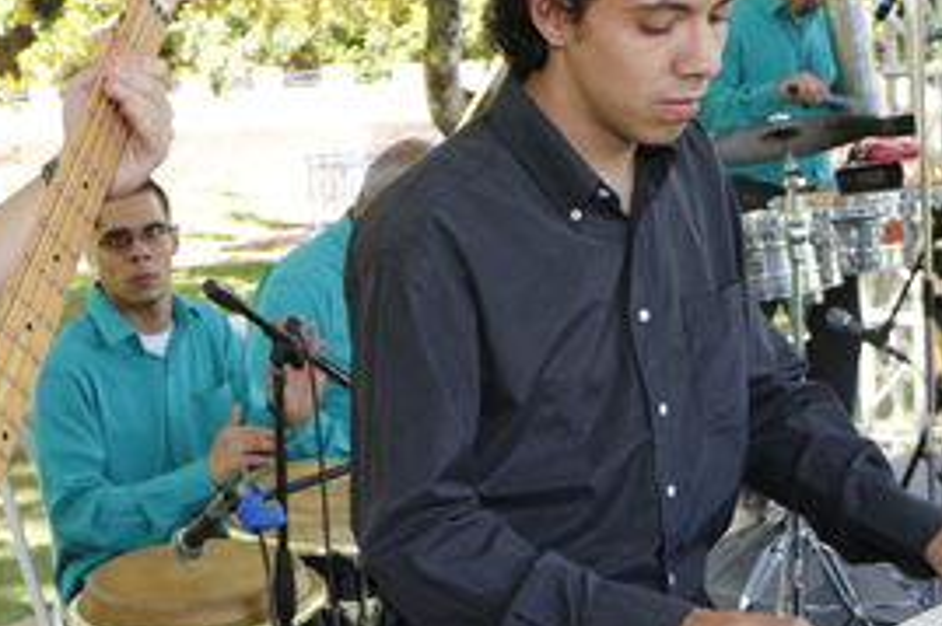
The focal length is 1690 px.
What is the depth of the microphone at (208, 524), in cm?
358.6
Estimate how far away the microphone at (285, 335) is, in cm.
318.6
